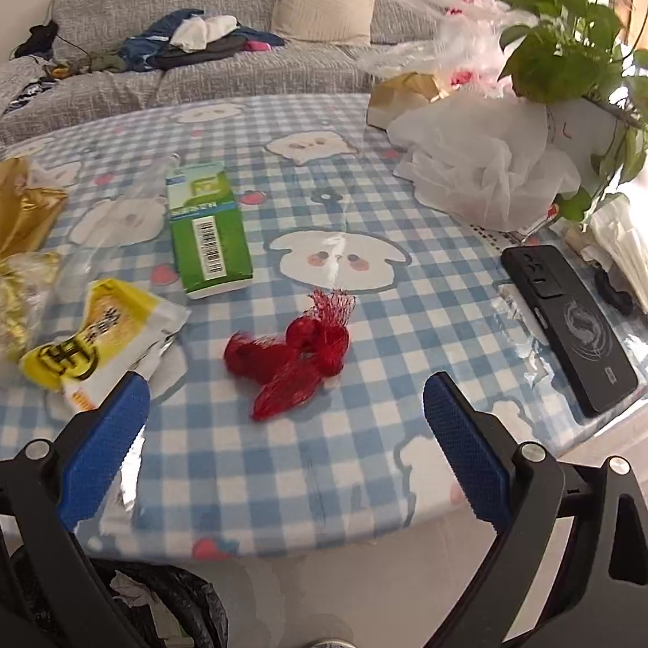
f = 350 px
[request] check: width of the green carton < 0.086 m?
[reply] Yes
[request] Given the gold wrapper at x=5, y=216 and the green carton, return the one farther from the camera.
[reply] gold wrapper
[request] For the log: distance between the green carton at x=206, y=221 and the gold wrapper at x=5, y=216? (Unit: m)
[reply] 0.23
